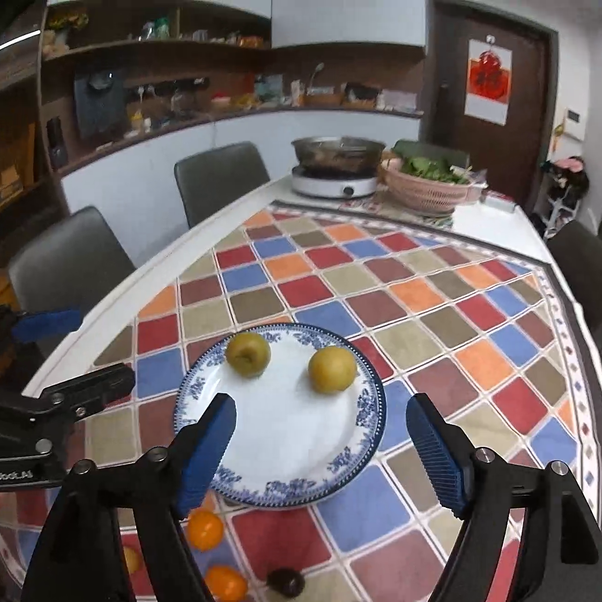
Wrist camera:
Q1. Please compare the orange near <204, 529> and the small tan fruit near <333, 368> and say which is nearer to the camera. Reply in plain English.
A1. In the comparison between the orange near <204, 529> and the small tan fruit near <333, 368>, the closer to the camera is the orange.

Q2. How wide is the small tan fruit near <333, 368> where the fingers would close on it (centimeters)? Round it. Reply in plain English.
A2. Width-wise, the small tan fruit near <333, 368> comes in at 5 cm.

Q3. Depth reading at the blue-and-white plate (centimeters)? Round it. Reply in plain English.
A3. Along the camera's viewing axis, the blue-and-white plate is 25 cm out.

